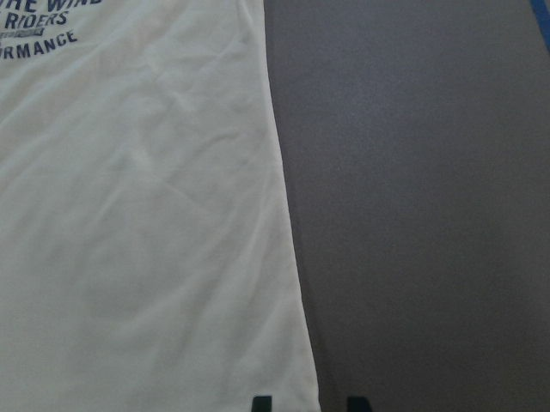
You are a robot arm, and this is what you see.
1. I want the one farther from the camera, the point at <381, 343> or the point at <161, 125>.
point at <161, 125>
2. how far away is the point at <456, 348> from the camera in this shot
In millimeters, please. Digits only.
169
3. Range to the point at <209, 306> (millimeters)? Digits only.
175
4. Kindly provide the distance between the point at <495, 373> and the point at <39, 224>. In millimeters, please. Digits only.
217
